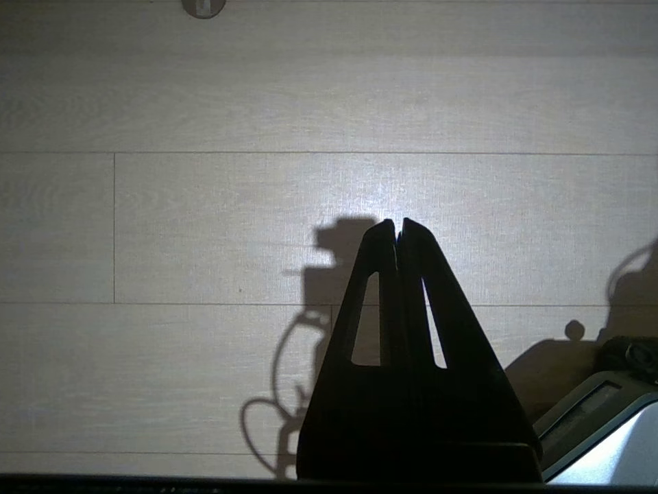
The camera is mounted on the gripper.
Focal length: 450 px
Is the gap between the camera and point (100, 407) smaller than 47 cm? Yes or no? No
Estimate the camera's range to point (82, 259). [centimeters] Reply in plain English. 60.8 cm from the camera.
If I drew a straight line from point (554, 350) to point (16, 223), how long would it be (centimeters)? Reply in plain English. Roughly 73.1 cm.
